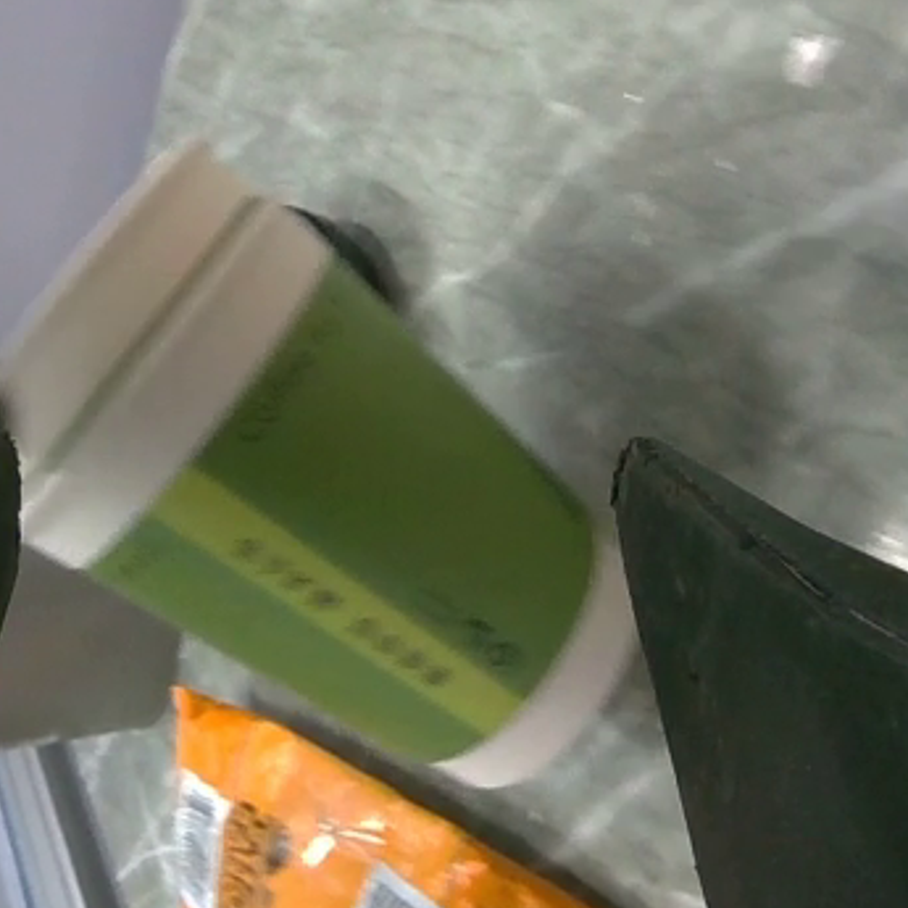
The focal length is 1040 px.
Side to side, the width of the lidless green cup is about 6.6 centimetres.
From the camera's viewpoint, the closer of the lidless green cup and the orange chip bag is the lidless green cup.
